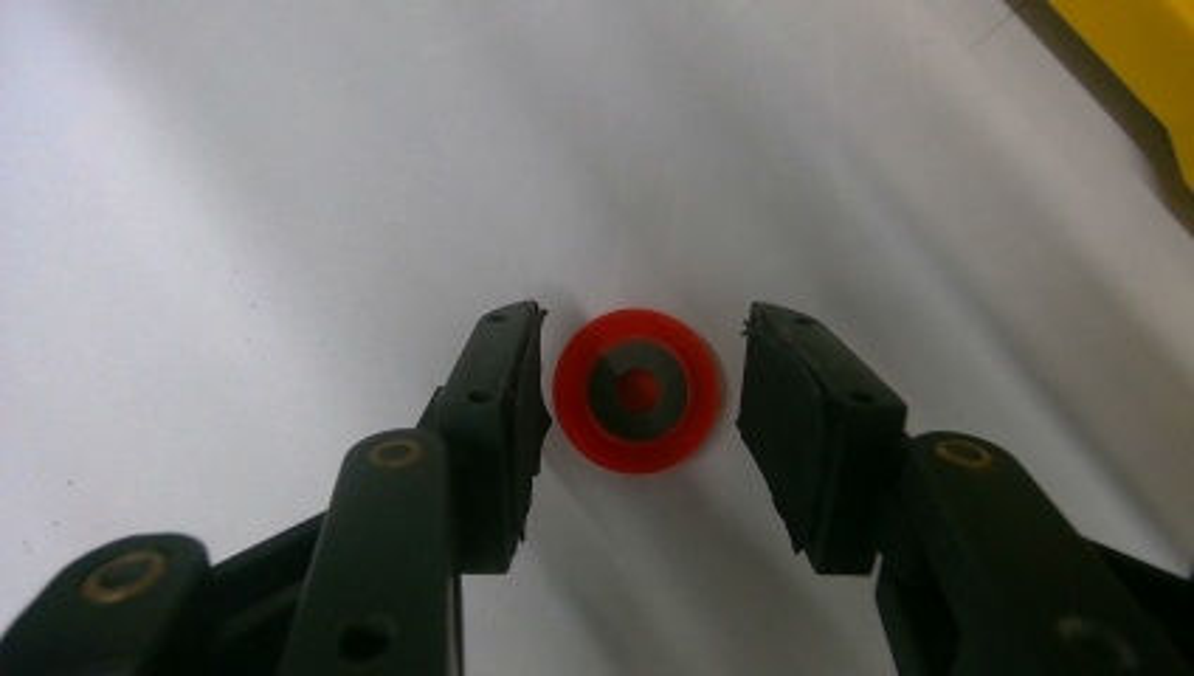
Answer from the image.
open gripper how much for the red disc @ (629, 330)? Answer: 3.0cm
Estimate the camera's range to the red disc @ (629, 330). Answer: 11.1cm
